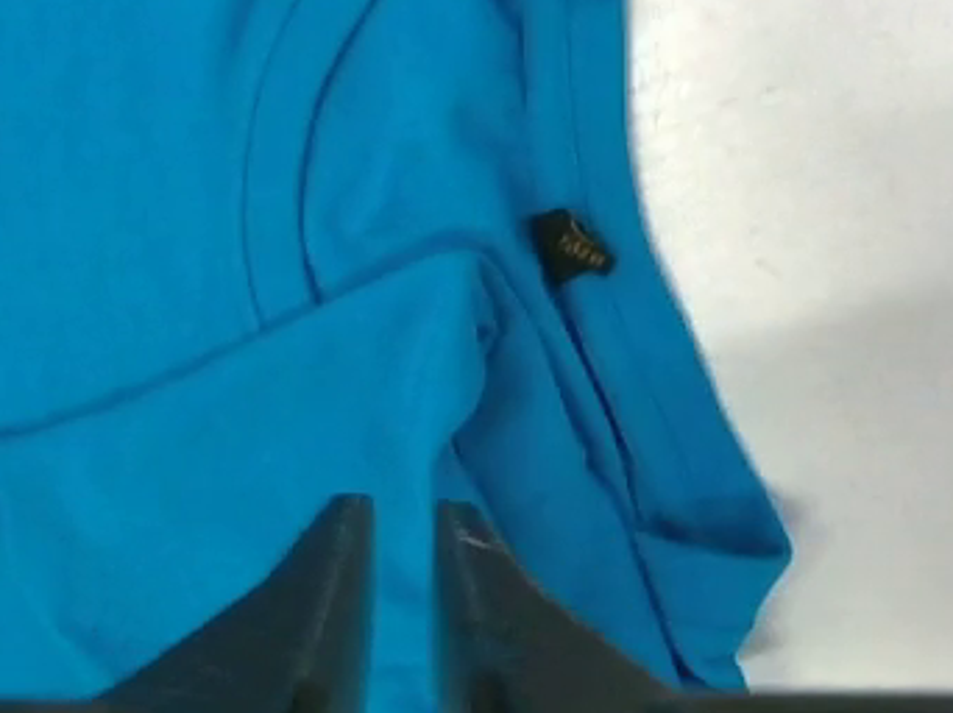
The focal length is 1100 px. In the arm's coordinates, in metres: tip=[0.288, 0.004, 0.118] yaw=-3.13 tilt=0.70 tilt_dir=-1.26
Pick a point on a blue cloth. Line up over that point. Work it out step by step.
Blue cloth: at (57, 115)
Spot straight below the gripper: (521, 373)
Offset right in the image ~ -0.121 m
Offset up in the image ~ 0.059 m
Image right, in the arm's axes = (cos(yaw), sin(yaw)) = (cos(-3.13), sin(-3.13)) = (-1.000, -0.012)
Image up, in the arm's axes = (-sin(yaw), cos(yaw)) = (0.012, -1.000)
Move = offset right * image right + offset up * image up = -0.121 * (-1.000, -0.012) + 0.059 * (0.012, -1.000) = (0.122, -0.058) m
Target = tip + move = (0.288, 0.004) + (0.122, -0.058) = (0.410, -0.054) m
Length of the move = sqrt(0.122**2 + (-0.058)**2) = 0.135 m
Lined up before moving (within 0.02 m)? 0.135 >= 0.02, so no
